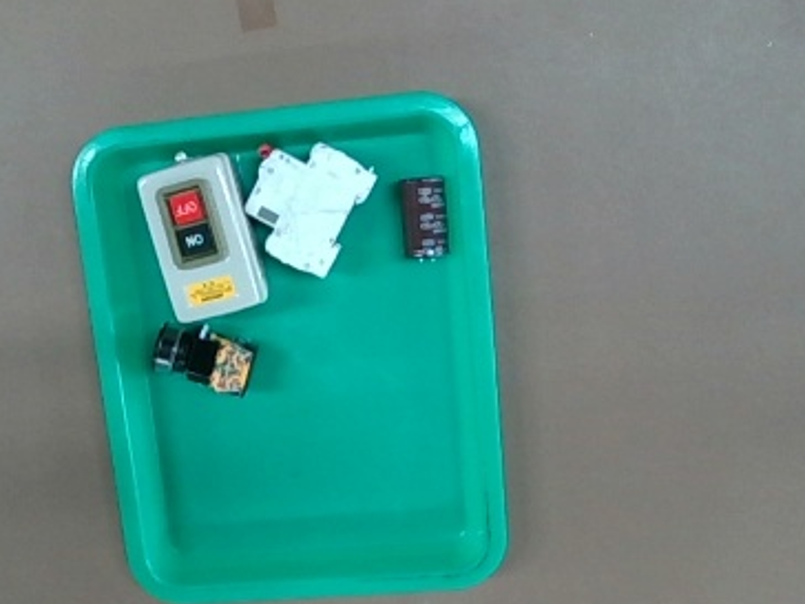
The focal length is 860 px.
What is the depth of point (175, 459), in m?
0.616
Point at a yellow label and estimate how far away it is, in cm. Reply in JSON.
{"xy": [220, 288], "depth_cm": 54.2}
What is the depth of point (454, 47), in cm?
55.0
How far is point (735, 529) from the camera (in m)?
0.591
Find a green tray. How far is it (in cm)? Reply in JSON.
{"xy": [348, 478], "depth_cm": 60.7}
